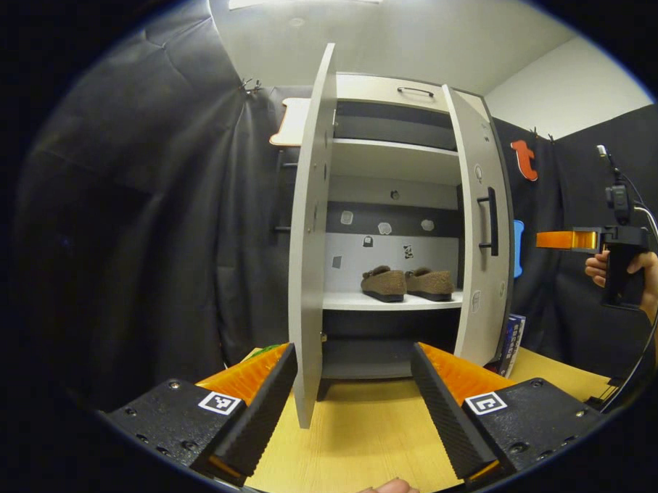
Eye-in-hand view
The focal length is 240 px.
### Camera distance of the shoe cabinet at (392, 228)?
roughly 80.0 centimetres

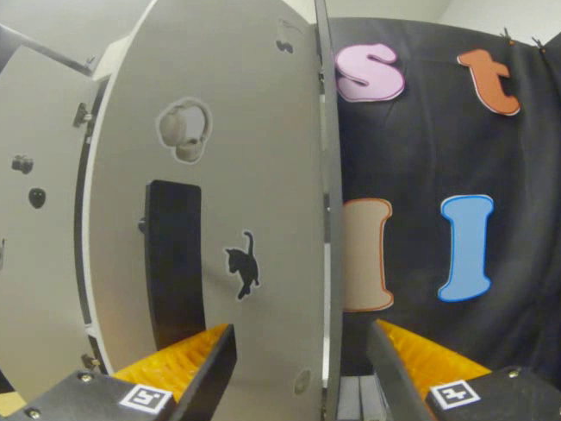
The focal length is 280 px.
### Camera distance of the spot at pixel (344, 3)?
roughly 133.4 centimetres

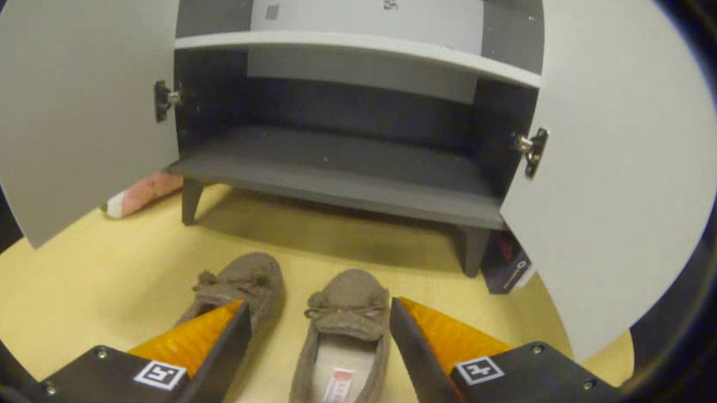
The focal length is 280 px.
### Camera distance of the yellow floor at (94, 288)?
roughly 23.2 centimetres

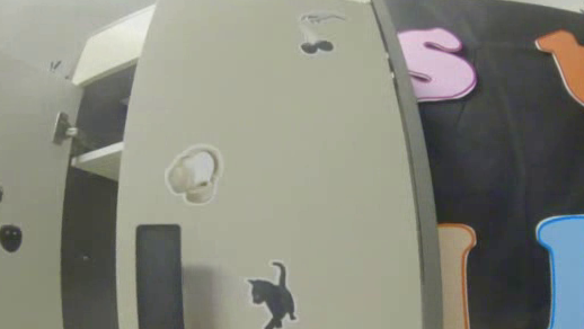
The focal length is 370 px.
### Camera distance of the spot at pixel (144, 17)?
roughly 58.7 centimetres

